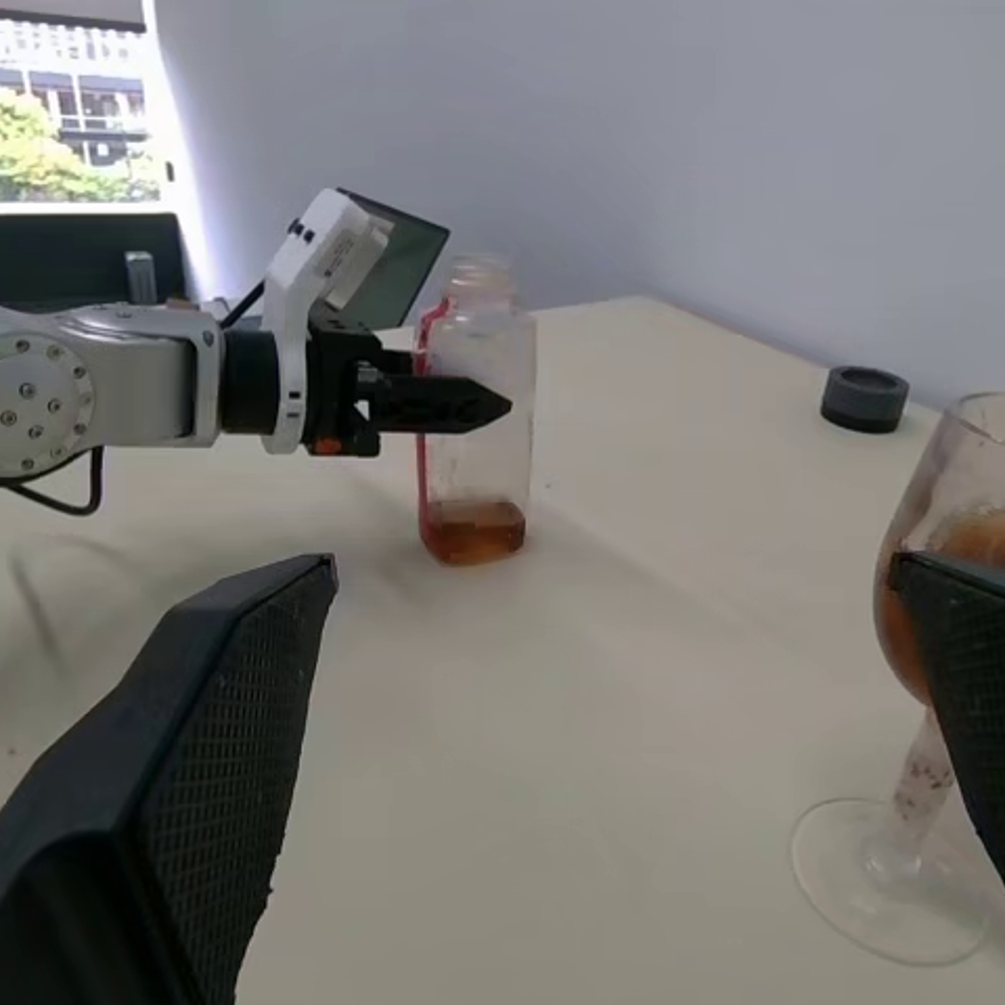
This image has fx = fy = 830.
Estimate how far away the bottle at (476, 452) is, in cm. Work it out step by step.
Physical span ≈ 15.5 cm
Edge pixels: (476, 256), (476, 564)
Apparent span = 564 - 256 = 308 px
Depth = focal length × physical span / apparent span = 830 × 15.5 / 308 = 41.8 cm
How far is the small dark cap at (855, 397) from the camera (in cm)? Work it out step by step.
Physical span ≈ 5.9 cm
Edge pixels: (825, 390), (902, 409)
Apparent span = √((902 - 825)² + (409 - 390)²) = 79 px
Depth = focal length × physical span / apparent span = 830 × 5.9 / 79 = 62.0 cm
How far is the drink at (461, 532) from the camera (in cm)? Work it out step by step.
Physical span ≈ 5.4 cm
Edge pixels: (423, 532), (524, 532)
Apparent span = 524 - 423 = 101 px
Depth = focal length × physical span / apparent span = 830 × 5.4 / 101 = 44.4 cm
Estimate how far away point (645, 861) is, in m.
0.282
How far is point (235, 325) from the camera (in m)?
0.366
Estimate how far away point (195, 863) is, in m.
0.065
